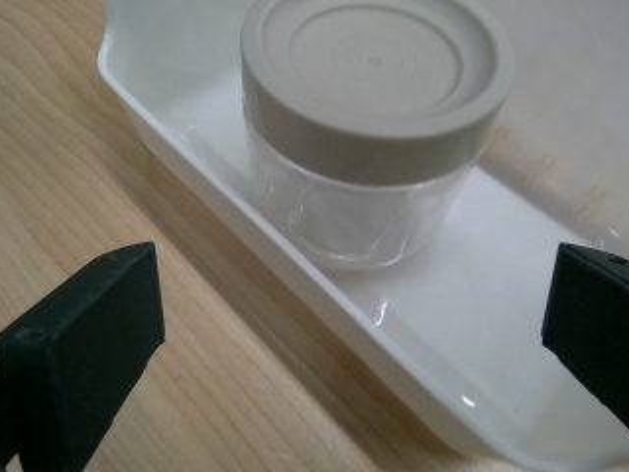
the spot at pixel column 168, row 351 observed depth: 165 mm
beige screw lid visible: 1
